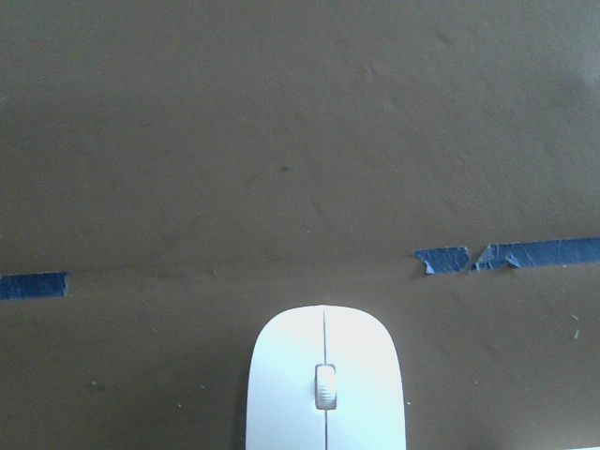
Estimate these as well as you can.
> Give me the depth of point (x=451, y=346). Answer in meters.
0.176
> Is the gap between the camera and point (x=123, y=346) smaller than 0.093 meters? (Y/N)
N
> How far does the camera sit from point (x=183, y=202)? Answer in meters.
0.179
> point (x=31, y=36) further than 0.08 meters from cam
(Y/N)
Y
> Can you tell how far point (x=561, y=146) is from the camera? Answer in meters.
0.177
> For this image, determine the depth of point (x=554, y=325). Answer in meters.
0.175
